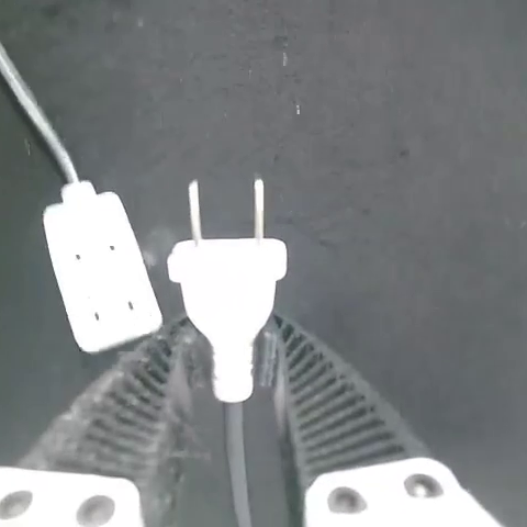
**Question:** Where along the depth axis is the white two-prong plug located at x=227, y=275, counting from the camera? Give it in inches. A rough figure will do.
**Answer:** 5in

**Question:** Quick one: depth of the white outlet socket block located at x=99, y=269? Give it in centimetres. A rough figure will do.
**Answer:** 18cm

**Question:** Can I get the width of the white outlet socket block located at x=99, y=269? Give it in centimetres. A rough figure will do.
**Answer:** 3cm

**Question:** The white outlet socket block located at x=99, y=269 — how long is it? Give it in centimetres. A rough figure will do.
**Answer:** 6cm

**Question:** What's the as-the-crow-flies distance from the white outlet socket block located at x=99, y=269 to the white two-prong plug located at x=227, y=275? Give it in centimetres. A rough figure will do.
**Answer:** 8cm

